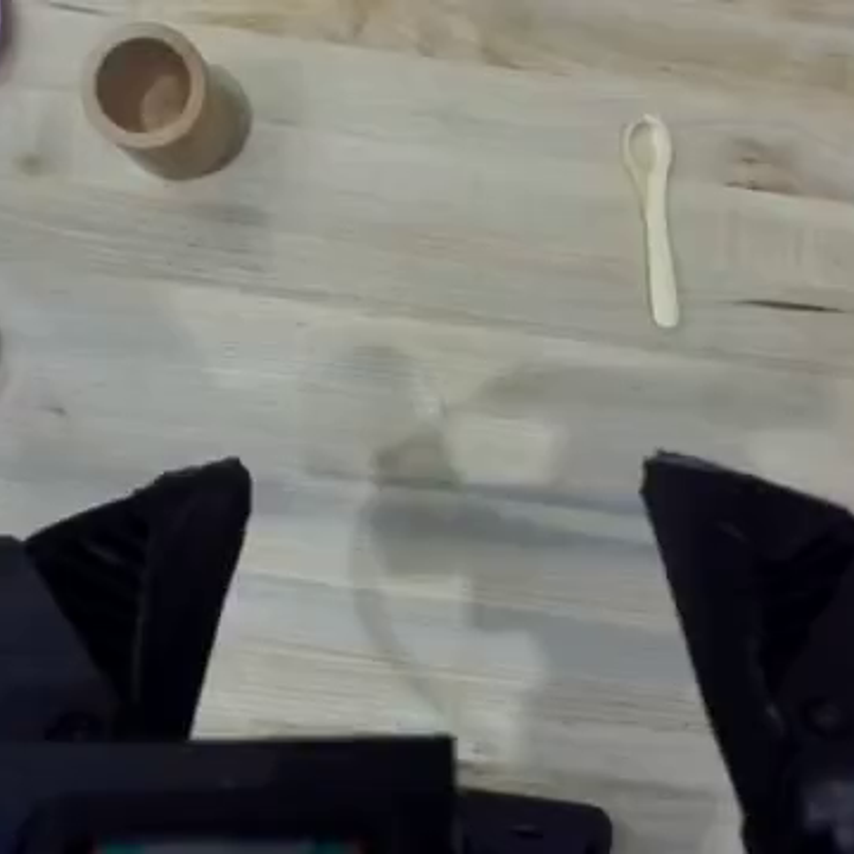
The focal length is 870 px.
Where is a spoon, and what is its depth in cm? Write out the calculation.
Position in the image: (655, 217)
Opposite edges: (646, 114), (655, 323)
Size in the image = sqrt((655 - 646)^2 + (323 - 114)^2) = 209 px
Actual size: about 11.0 cm
Distance from the camera = focal length * actual size / size in the image = 870 * 11.0 / 209 = 45.8 cm
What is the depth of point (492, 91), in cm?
45.7
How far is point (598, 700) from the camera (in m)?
0.464
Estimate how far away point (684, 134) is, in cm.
45.9
